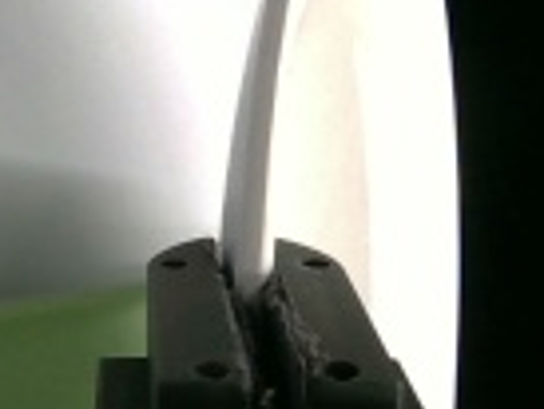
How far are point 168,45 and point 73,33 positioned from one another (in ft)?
0.25

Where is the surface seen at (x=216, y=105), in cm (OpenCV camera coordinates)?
(-2.6, -4.4, 39.0)

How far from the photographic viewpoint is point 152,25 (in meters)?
0.34

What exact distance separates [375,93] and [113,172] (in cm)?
9.6

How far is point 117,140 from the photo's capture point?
0.29 metres

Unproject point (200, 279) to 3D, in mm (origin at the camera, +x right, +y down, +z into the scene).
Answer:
(-9, 9, 106)

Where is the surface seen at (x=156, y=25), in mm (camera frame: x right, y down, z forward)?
(-46, -70, 342)

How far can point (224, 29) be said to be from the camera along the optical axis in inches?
16.65

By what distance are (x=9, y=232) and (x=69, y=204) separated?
0.03 metres

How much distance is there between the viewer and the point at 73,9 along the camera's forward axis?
0.28 meters

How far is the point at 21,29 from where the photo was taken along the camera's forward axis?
24.9cm

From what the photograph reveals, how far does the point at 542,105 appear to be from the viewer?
1.41 m

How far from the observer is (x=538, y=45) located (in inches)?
55.87

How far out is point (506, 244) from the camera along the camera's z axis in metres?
1.41

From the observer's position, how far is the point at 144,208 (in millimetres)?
300

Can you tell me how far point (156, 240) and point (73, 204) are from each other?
54mm

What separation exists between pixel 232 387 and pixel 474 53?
142.7cm
